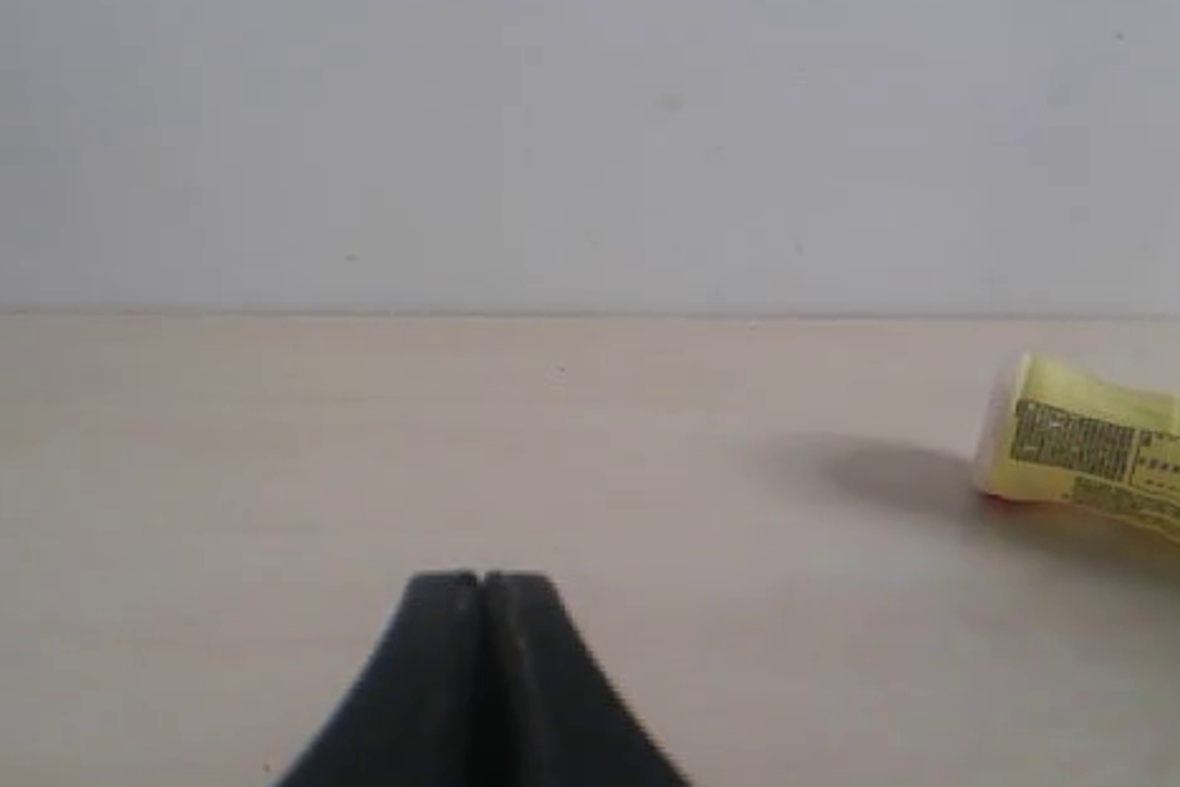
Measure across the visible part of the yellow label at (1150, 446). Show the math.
Real size: about 5.3 cm
Opposite edges: (1132, 519), (1164, 395)
Apparent size = sqrt((1164 - 1132)^2 + (519 - 395)^2) = 128 px
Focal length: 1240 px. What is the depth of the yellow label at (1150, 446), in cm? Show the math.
Distance from the camera = focal length * real size / apparent size = 1240 * 5.3 / 128 = 51.3 cm
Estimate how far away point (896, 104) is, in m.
0.67
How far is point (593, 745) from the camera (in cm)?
8.5
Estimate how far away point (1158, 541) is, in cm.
52.0
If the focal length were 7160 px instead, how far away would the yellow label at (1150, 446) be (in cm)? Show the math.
Distance from the camera = focal length * real size / apparent size = 7160 * 5.3 / 128 = 296.5 cm
